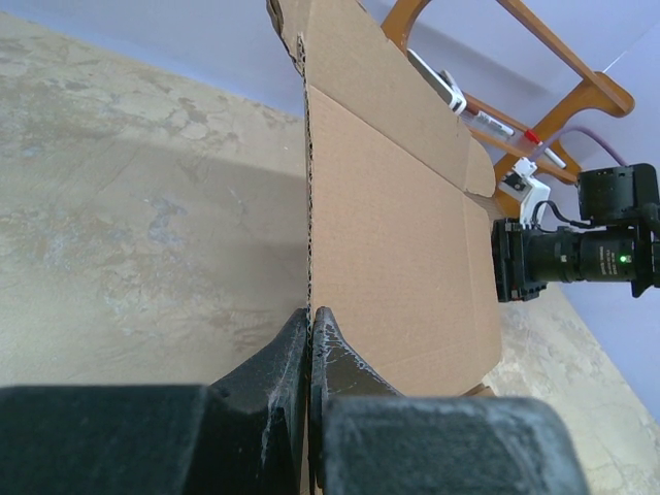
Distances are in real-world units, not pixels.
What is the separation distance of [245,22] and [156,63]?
12.8 centimetres

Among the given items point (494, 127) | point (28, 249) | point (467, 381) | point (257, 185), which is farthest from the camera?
point (494, 127)

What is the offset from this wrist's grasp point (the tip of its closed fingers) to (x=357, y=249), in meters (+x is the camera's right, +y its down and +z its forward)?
(0.020, -0.026, 0.060)

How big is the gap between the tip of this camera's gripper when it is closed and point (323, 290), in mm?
31

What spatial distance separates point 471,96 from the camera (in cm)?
67.4

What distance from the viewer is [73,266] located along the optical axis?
0.942ft

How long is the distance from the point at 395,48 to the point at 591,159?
75.2 cm

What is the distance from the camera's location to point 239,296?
0.35m

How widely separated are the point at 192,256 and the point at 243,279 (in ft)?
0.16

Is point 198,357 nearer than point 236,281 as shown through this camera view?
Yes

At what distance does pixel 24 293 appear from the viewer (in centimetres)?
25.8

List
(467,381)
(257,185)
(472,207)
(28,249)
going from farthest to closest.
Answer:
(257,185) → (472,207) → (467,381) → (28,249)

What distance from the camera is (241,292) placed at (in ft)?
1.17

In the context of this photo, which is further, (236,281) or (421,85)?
(236,281)

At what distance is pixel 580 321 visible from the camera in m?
0.76

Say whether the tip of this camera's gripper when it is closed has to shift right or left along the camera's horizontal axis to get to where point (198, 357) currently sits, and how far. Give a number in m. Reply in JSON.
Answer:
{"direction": "left", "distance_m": 0.094}

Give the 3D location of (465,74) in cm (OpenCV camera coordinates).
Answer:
(22.9, -30.9, 70.0)

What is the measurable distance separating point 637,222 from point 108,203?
486mm

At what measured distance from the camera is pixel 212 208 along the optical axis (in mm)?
402

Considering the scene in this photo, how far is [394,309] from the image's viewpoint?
235 mm

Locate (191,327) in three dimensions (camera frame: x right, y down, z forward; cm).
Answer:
(-11.1, 5.9, 30.9)

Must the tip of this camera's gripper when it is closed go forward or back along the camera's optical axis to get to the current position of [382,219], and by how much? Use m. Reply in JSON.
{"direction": "forward", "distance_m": 0.087}

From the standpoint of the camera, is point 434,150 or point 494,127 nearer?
point 434,150

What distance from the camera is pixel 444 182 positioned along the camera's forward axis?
0.34m

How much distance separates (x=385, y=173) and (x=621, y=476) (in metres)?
0.54

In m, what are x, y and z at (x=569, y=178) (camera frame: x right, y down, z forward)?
(0.440, -0.135, 0.747)

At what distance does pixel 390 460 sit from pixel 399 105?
26.4 centimetres
